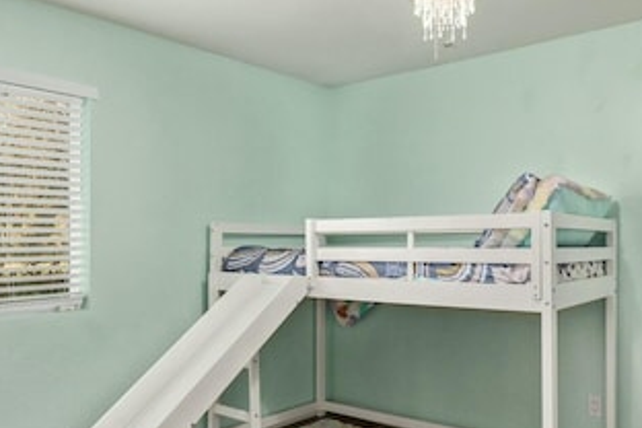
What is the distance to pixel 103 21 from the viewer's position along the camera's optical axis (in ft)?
10.9

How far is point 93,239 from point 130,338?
22.1 inches

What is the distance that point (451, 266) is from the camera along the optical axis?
281cm

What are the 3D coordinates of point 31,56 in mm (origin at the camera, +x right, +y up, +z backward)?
(-1350, 731, -3013)

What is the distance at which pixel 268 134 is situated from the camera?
4242mm

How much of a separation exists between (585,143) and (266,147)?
6.30 feet

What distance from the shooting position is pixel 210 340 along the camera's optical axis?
10.6 feet

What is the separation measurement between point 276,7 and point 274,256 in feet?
4.20

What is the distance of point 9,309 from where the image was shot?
9.48 feet

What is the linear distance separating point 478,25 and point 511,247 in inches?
52.2

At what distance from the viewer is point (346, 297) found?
3133 mm

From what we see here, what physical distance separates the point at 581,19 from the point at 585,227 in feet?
3.65

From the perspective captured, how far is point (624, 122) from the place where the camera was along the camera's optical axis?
3392mm

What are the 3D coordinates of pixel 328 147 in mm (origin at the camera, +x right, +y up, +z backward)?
(50, 480, -4697)

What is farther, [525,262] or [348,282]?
[348,282]

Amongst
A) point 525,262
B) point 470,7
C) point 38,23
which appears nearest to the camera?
point 470,7

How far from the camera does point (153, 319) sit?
346 cm

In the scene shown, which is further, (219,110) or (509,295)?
(219,110)

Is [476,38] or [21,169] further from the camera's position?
[476,38]

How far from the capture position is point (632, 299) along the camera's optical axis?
10.9 feet

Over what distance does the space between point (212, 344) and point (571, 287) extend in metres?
1.69

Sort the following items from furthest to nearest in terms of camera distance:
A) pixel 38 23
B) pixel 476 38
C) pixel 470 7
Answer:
pixel 476 38 → pixel 38 23 → pixel 470 7

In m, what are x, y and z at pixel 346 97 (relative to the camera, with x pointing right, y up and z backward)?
(0.18, 0.82, -4.64)
